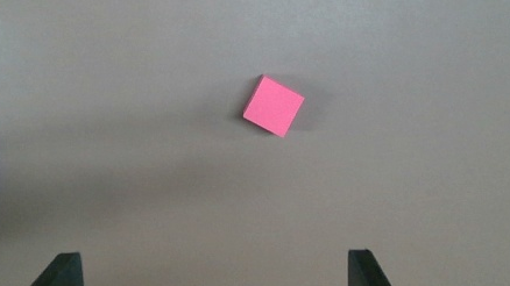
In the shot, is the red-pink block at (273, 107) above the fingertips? yes
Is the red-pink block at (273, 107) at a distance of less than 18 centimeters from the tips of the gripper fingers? no
